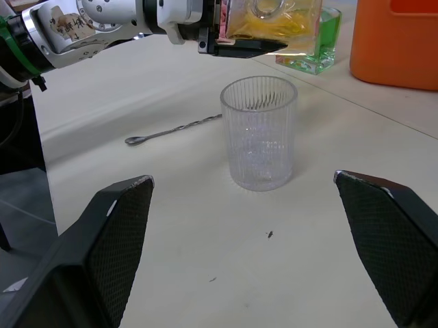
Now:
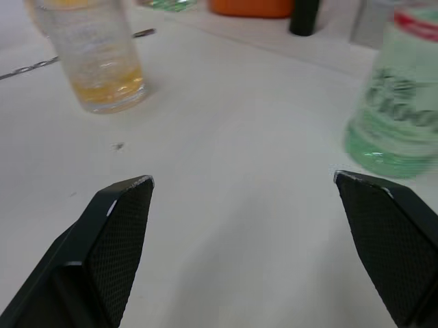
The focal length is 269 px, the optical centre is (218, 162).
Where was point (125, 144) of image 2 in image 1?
[274, 233]
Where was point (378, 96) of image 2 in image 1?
out of view
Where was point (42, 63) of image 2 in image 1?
[198, 121]
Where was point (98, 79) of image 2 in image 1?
[260, 164]
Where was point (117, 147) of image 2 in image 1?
[266, 236]
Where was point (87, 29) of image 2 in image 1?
[266, 126]
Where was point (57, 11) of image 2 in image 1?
[245, 113]
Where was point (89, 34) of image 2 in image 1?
[265, 130]
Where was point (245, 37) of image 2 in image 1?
[396, 114]
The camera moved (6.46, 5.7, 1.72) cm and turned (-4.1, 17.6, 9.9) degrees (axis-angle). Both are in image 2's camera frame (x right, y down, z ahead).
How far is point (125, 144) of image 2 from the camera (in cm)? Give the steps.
In image 1: (274, 233)
Lens distortion: small
Without the rotation = (274, 233) rotated by (4.1, -17.6, -9.9) degrees = (200, 208)
Parallax in x = 200 − 125 = 75 px
Pixels from centre = 200 − 218 = -18 px
Depth = (focal length × move right − pixels from centre × move ahead) / parallax = (269 × 6.46 − (-18) × 1.72) / 75 = (1737.74 − (-30.96)) / 75 = 1768.7 / 75 = 23.6 cm
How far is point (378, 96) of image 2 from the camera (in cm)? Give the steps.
In image 1: out of view, so can't triangulate
Depth by eye ≈ 16.3 cm
